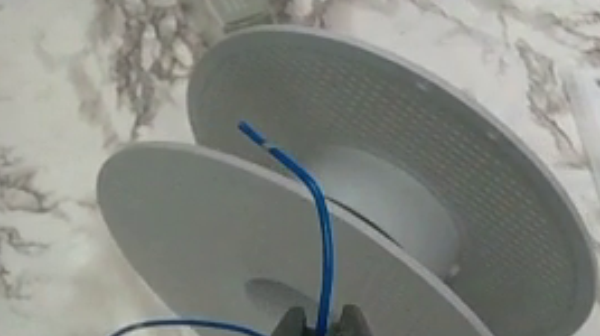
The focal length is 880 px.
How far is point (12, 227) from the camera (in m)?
0.496
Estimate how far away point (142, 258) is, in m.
0.392
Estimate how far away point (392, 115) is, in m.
0.326
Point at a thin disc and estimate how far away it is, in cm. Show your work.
Position in the image: (319, 90)
Endpoints: (218, 44), (594, 295)
Span in pixels = √((594 − 218)² + (295 − 44)²) = 452 px
True span ≈ 17.8 cm
Depth = focal length × true span ÷ span in pixels = 880 × 17.8 ÷ 452 = 34.7 cm
